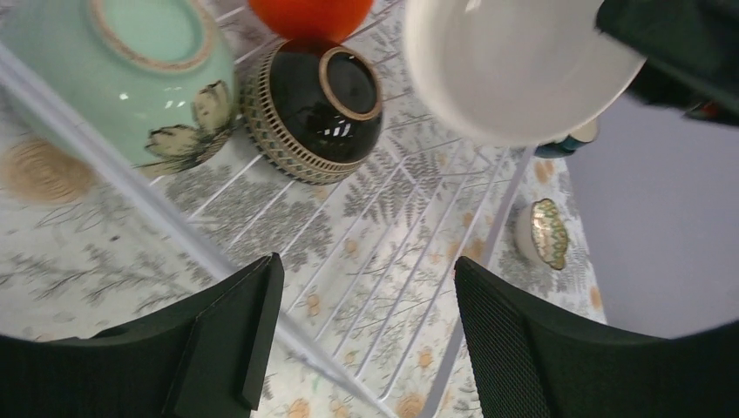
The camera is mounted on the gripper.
Figure out whether the white bowl @ x=519, y=71 lies left or right of the hand.
=> Right.
Identify whether the dark bowl @ x=311, y=96 is left or right of the gripper in the image.
=> Left.
how much further does the gripper need to advance to be level with the dish rack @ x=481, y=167
(Unit: mm) No need to be exact.
=> 286 mm.
Relative to my fingertips, how far to the side is the dish rack? (Unit: mm) No need to be exact.
=> Right: 148 mm.
I'm aiming for the pale green bowl @ x=132, y=57: left or right from here?
=> Left.
